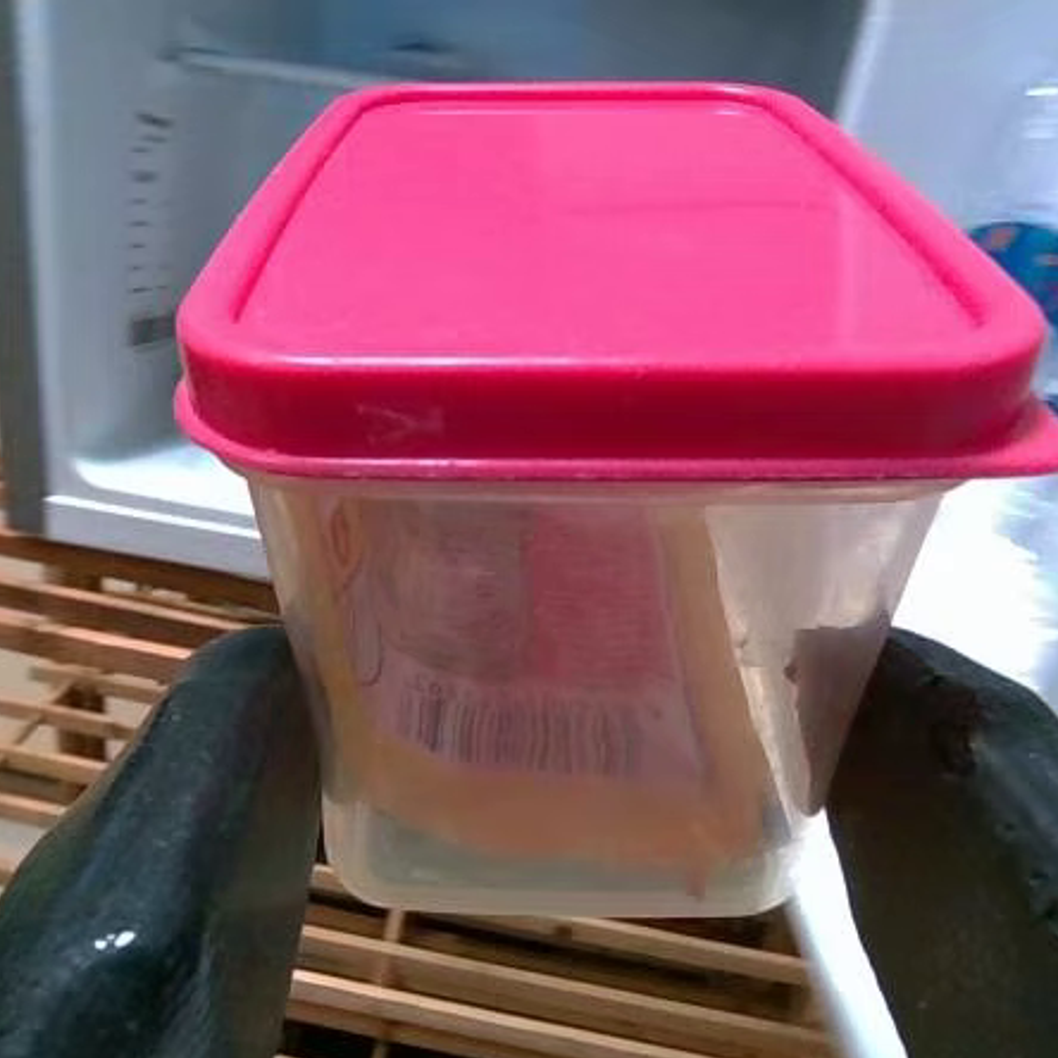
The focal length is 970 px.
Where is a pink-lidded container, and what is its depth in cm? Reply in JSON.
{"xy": [604, 480], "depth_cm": 6.5}
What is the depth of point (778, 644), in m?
0.08
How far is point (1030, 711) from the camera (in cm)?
7.5
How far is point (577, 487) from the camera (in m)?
0.07
